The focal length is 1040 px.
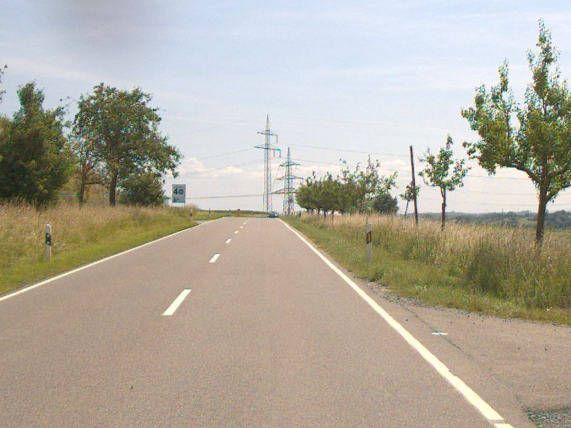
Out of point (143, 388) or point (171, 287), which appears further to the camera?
point (171, 287)

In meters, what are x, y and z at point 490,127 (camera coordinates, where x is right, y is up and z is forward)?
(4.16, 1.67, 21.15)

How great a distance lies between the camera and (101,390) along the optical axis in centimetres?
851

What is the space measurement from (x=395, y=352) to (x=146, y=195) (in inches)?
2450

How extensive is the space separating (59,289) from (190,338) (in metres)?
7.97

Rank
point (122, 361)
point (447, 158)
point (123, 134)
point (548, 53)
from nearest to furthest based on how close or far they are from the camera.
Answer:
point (122, 361), point (548, 53), point (447, 158), point (123, 134)

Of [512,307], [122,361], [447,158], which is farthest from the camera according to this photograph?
[447,158]

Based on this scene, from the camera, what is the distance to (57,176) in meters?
39.2

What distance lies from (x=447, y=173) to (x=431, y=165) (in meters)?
0.54

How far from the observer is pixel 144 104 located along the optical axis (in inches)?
2415

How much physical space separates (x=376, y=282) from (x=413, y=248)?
927cm

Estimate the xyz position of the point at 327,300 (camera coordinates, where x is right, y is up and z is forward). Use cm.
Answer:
(67, -130, 1659)

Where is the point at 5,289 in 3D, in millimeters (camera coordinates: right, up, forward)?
(-5075, -1316, 18951)

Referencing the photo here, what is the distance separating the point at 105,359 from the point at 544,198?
12978 millimetres

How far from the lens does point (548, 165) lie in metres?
20.5

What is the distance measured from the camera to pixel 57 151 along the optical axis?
128 ft

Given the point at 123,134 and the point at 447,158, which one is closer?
the point at 447,158

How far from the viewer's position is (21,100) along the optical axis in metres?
39.4

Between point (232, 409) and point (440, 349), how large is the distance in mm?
3899

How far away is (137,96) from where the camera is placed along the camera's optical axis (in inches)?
2422

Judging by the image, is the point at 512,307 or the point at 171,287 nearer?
the point at 512,307

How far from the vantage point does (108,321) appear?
533 inches

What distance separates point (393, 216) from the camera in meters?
36.0
